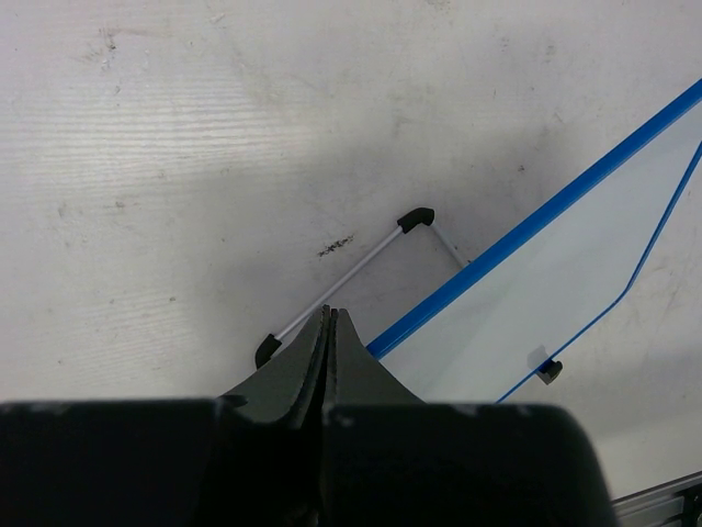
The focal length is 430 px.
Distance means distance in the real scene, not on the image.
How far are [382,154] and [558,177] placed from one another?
14.2 centimetres

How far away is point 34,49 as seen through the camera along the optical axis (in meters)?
0.222

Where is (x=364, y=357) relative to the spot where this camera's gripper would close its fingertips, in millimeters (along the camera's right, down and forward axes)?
(9, 3, -52)

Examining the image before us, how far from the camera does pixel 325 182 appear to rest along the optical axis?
27.7 centimetres

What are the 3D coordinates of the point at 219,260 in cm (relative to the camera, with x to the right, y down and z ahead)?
(-8.1, -0.5, 27.0)

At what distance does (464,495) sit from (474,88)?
0.305m

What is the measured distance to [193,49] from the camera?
0.242 metres

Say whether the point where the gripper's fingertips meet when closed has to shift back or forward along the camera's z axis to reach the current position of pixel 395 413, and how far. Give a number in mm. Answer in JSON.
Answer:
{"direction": "back", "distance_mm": 117}

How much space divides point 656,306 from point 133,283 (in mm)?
419

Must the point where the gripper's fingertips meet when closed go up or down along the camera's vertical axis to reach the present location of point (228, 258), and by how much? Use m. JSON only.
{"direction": "up", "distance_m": 0.023}

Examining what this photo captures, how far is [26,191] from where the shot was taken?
0.235 meters

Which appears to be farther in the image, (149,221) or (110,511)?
(149,221)

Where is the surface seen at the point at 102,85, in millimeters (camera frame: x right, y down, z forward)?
(-135, -100, 234)

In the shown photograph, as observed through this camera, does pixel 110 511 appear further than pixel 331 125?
No

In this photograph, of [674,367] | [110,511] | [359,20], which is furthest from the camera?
[674,367]

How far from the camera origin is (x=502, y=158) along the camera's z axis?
1.007 ft

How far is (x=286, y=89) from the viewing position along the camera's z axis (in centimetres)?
25.9

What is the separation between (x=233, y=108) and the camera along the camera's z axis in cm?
25.3

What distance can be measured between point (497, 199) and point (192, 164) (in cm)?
20.9

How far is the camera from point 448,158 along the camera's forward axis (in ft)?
0.970

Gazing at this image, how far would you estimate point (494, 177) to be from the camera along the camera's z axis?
0.308 metres

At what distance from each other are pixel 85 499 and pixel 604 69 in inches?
15.22

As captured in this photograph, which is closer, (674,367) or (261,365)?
(261,365)

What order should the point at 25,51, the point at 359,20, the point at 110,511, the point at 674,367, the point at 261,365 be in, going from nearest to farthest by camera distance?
the point at 110,511, the point at 25,51, the point at 359,20, the point at 261,365, the point at 674,367

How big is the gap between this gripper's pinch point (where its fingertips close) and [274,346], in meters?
0.151

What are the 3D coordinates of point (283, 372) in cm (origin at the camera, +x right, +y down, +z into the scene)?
(-1.3, 2.1, 8.9)
